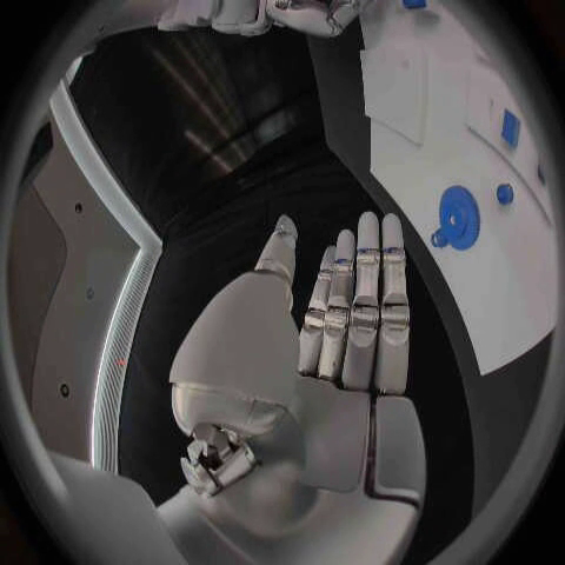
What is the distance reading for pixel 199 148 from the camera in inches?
39.78

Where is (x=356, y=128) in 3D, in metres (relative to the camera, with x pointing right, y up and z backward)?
(0.183, 0.321, -0.318)

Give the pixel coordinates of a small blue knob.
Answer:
[503, 194]

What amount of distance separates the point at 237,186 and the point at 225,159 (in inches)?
9.75

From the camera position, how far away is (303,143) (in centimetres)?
110.5

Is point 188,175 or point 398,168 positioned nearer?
point 398,168

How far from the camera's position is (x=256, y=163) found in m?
1.213

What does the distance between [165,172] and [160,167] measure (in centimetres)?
5.8

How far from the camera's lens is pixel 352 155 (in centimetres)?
41.6

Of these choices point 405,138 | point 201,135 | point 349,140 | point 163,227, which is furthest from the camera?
point 163,227

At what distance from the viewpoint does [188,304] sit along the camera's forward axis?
1052mm

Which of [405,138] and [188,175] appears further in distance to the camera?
[188,175]

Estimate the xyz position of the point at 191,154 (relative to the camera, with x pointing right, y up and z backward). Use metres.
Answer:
(-0.778, 0.852, -1.028)

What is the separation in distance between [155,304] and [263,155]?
1422mm

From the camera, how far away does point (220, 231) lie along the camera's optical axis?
1256mm

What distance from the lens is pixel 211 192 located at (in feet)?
4.378

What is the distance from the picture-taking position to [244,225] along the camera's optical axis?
1.195 m

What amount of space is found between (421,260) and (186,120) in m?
1.451
